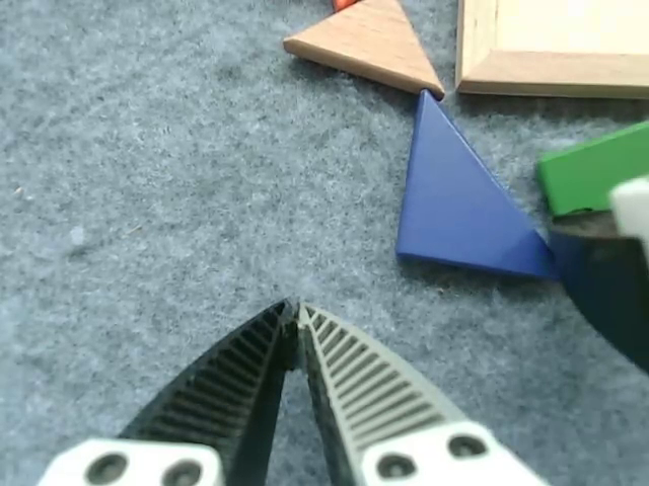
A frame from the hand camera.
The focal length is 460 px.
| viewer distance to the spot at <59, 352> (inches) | 5.4 |
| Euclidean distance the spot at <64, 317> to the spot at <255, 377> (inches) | 2.9 |
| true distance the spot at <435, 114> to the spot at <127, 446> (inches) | 4.1 |
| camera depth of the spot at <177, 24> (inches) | 5.5 |
